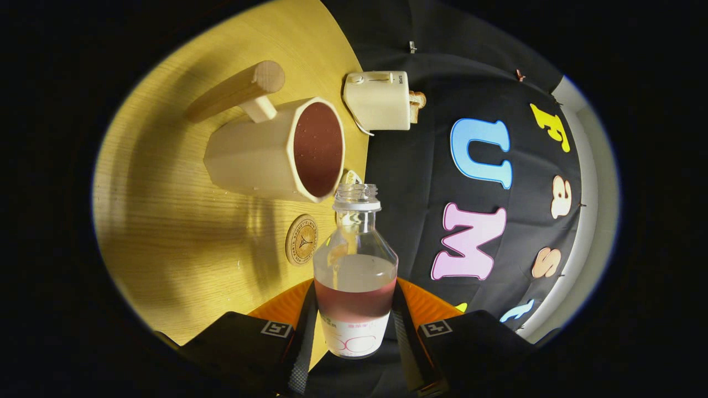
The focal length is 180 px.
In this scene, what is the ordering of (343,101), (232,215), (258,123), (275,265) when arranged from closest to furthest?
(258,123), (232,215), (275,265), (343,101)

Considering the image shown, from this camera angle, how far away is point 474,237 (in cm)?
60.6

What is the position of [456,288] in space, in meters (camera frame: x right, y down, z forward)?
(0.423, 0.412, 0.634)

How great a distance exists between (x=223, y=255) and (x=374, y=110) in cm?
43.6

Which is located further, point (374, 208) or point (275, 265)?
point (275, 265)

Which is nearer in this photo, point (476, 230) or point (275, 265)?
point (275, 265)

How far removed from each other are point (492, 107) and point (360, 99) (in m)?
0.70

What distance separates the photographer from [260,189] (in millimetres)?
118

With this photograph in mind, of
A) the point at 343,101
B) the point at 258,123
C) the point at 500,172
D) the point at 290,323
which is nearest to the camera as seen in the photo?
the point at 290,323

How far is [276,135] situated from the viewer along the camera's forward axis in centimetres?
9.2

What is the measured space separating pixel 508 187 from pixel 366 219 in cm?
76.7

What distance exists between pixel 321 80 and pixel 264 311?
430 millimetres

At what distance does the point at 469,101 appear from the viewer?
22.59 inches

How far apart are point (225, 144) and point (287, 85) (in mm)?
190

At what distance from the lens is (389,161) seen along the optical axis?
663 millimetres

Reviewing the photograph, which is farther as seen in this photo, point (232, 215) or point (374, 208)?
point (232, 215)

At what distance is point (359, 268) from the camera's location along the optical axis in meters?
0.10

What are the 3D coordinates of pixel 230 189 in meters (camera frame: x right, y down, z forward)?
(-0.121, -0.018, 0.139)

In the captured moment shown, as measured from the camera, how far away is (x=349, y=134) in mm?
488

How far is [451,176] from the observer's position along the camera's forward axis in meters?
0.61

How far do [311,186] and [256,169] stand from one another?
0.157ft

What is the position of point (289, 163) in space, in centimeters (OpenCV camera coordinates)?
(-4.0, -2.7, 9.4)

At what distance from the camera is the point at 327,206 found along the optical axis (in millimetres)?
353
